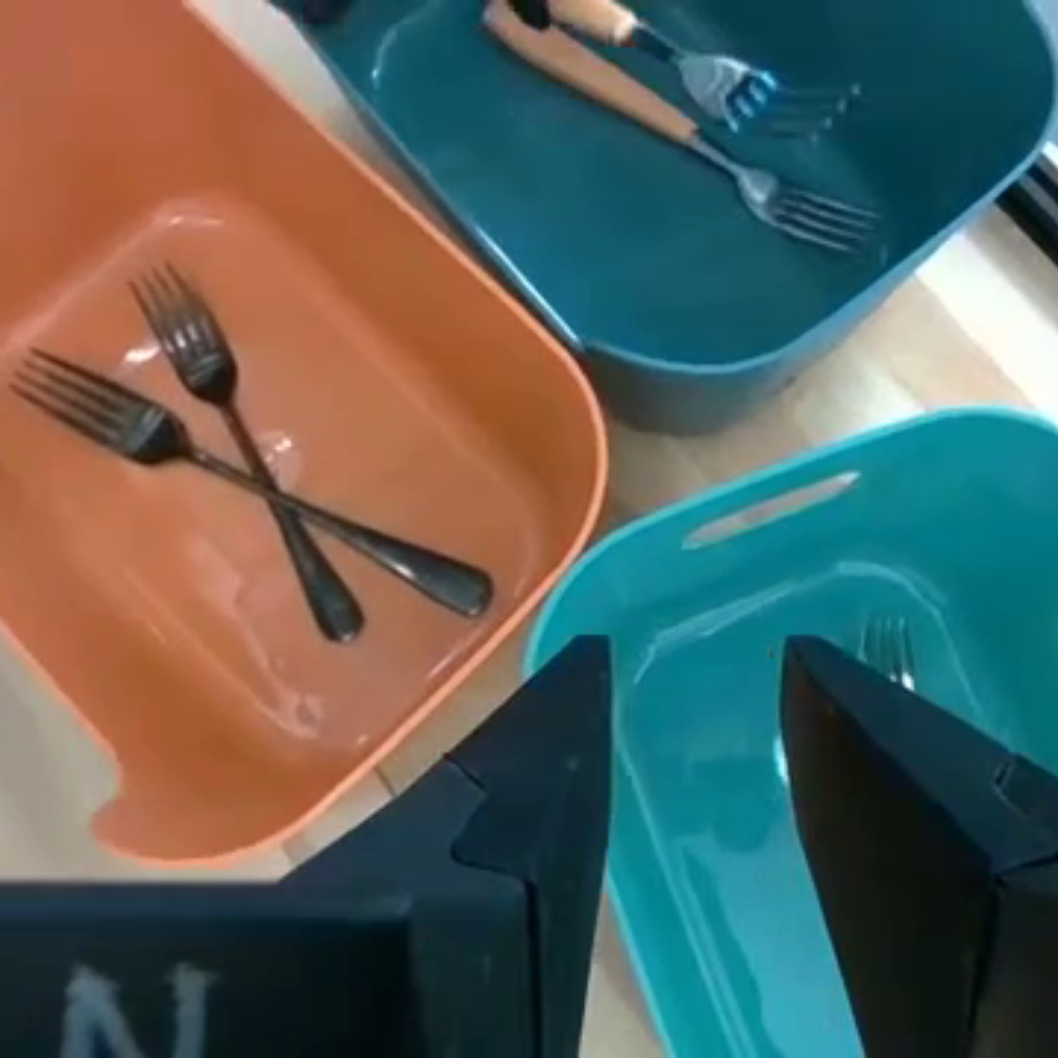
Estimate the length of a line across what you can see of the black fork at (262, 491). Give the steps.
Physical size ≈ 22.3 cm
Edges: (17, 368), (490, 605)
Apparent size = √((490 - 17)² + (605 - 368)²) = 529 px
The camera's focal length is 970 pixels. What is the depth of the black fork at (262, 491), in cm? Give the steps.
Distance = focal length · physical size / apparent size = 970 · 22.3 / 529 = 40.9 cm
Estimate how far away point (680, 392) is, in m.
0.31
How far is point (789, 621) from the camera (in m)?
0.38
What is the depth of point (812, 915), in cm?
35.5
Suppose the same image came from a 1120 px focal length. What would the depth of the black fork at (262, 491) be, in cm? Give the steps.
Distance = focal length · physical size / apparent size = 1120 · 22.3 / 529 = 47.2 cm
